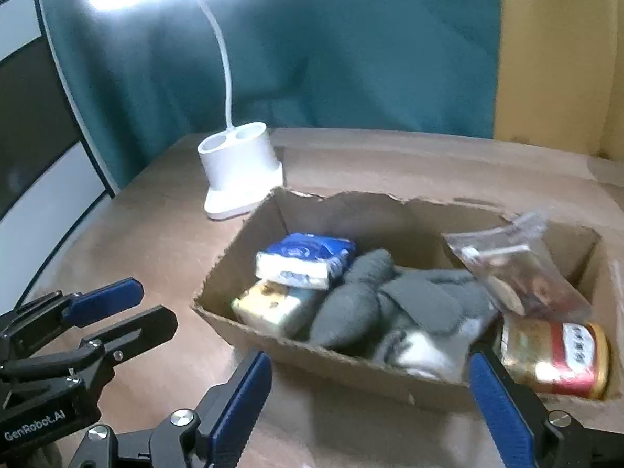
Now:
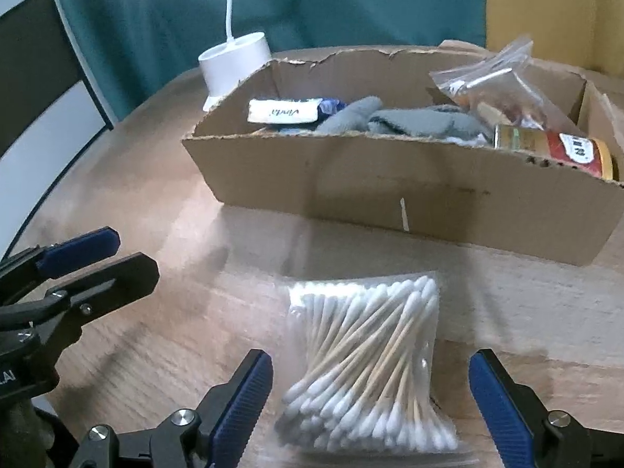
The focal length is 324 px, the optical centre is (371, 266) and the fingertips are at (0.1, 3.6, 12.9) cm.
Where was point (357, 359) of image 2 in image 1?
out of view
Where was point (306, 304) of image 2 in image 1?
out of view
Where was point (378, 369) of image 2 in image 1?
out of view
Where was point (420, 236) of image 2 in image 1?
[426, 410]
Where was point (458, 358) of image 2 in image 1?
out of view
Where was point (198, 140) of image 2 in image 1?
[210, 317]
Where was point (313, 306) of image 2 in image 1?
out of view
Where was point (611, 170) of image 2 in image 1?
[604, 366]
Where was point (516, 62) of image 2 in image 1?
[532, 237]
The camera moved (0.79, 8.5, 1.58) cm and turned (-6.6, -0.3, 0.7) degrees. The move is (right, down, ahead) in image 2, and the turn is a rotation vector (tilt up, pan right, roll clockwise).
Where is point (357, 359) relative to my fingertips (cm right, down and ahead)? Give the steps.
Match in image 1: out of view, so can't triangulate
Estimated depth ≈ 11.8 cm
Right of the camera = (x - centre x) * depth / focal length = (357 - 371) * 11.8 / 324 = -0.5 cm
Down from the camera = (y - centre y) * depth / focal length = (359 - 266) * 11.8 / 324 = 3.4 cm
From the fingertips = (right, down, depth) - fingertips = (-0.5, 3.4, 11.8) - (0.1, 3.6, 12.9) = (-0.6, -0.2, -1.1) cm
Between the fingers? yes
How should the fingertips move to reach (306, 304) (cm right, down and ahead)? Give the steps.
Match in image 1: out of view, so can't triangulate
Estimated depth ≈ 13.8 cm
Right of the camera = (x - centre x) * depth / focal length = (306 - 371) * 13.8 / 324 = -2.8 cm
Down from the camera = (y - centre y) * depth / focal length = (304 - 266) * 13.8 / 324 = 1.6 cm
From the fingertips = (right, down, depth) - fingertips = (-2.8, 1.6, 13.8) - (0.1, 3.6, 12.9) = (-2.9, -2.0, 0.9) cm
Between the fingers? maybe
